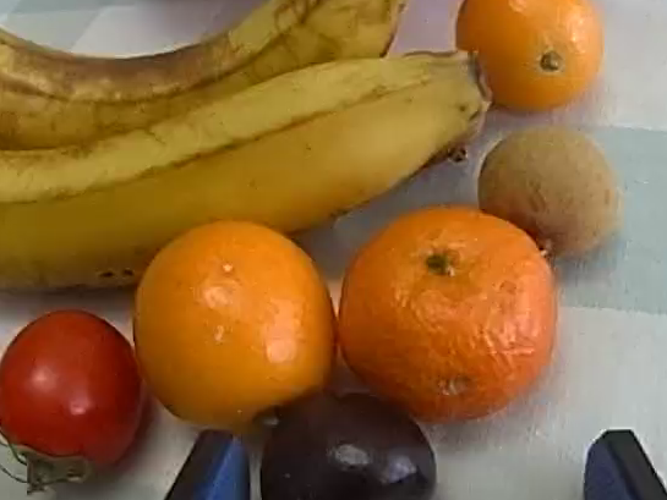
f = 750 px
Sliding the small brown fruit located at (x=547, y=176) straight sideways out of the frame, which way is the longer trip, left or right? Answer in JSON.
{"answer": "left"}
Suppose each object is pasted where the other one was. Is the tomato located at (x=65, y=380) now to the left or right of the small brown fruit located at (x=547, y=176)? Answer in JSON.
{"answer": "right"}
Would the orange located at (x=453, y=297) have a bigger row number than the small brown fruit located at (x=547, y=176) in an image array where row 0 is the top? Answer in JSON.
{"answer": "yes"}
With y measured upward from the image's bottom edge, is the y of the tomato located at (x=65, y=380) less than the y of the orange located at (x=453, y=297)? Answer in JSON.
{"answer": "yes"}
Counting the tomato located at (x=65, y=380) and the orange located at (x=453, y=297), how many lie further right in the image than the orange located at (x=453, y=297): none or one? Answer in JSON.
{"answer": "none"}
